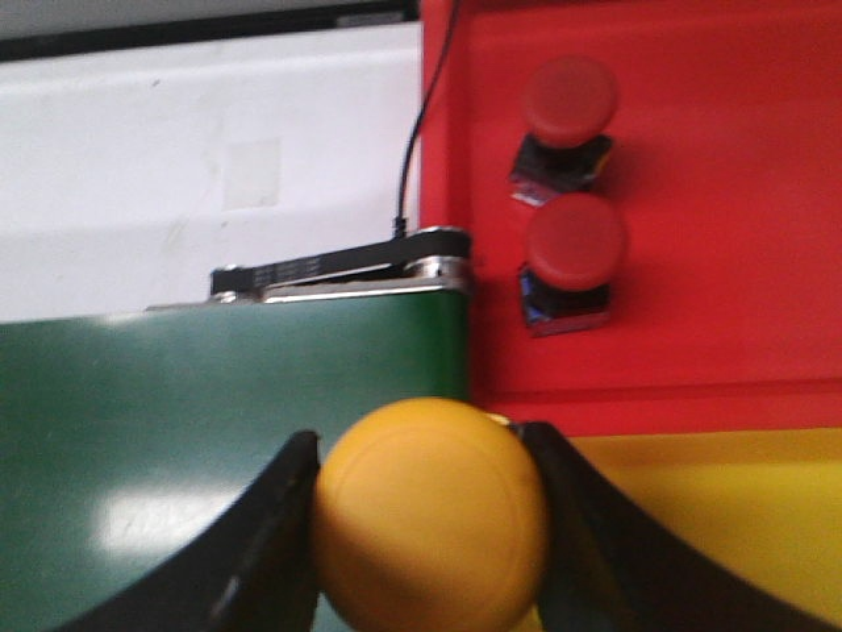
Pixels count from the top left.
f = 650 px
* **grip width for the red button at column 571, row 92:** 3.6cm
* **the red button at column 571, row 92 range from camera:** 25.8cm
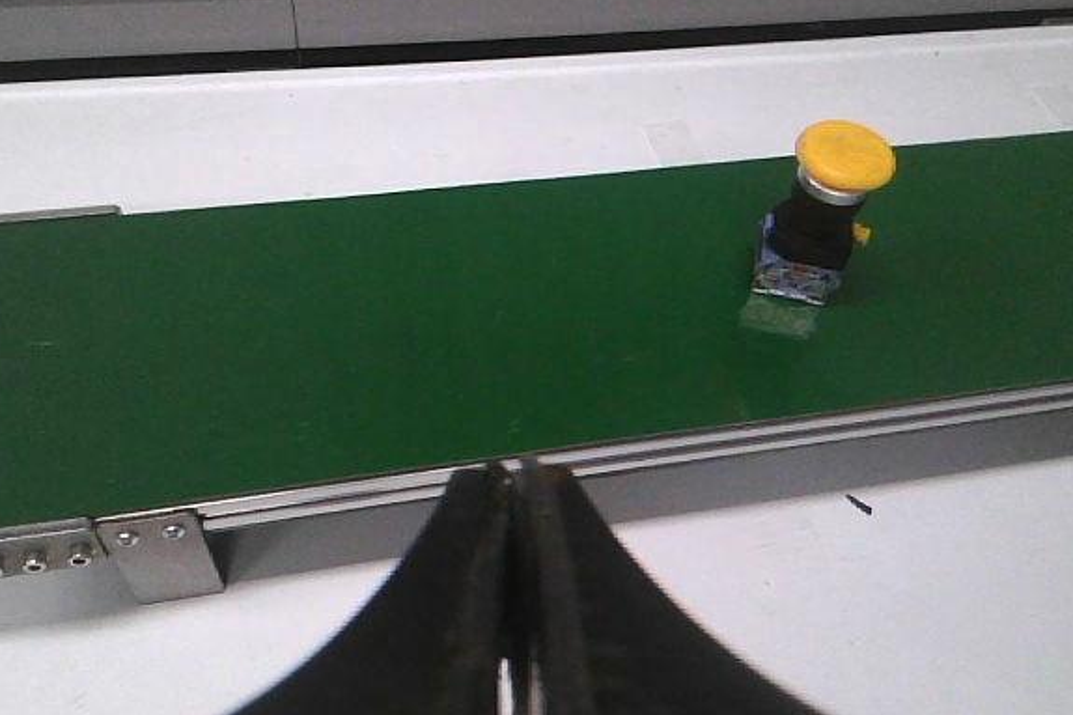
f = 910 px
* **grip width for the yellow button at column 846, row 154:** 3.5cm
* **the yellow button at column 846, row 154 range from camera:** 35.2cm
